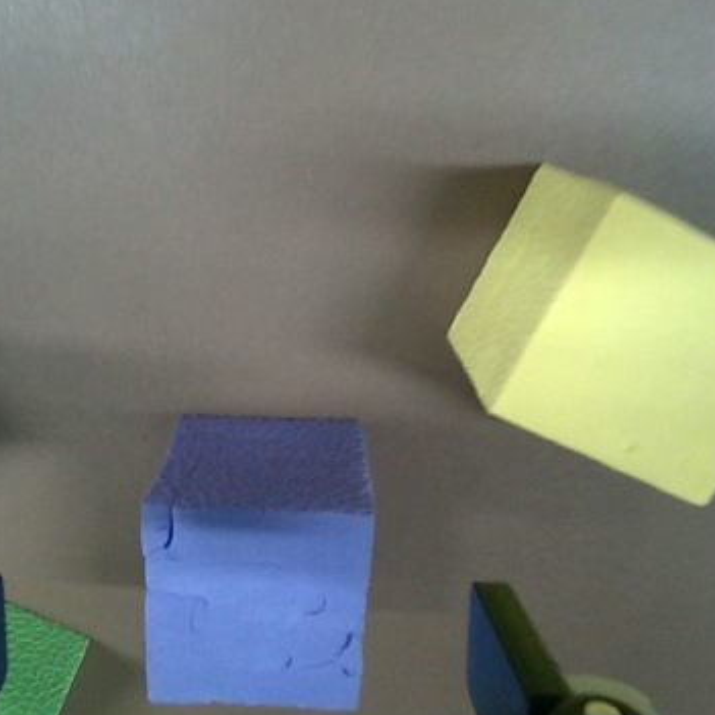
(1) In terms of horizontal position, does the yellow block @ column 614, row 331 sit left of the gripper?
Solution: No.
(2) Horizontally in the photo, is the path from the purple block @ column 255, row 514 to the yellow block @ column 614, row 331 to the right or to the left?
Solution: right
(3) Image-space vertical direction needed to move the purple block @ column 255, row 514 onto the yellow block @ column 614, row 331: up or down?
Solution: up
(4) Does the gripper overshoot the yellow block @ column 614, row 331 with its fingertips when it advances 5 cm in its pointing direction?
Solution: Yes.
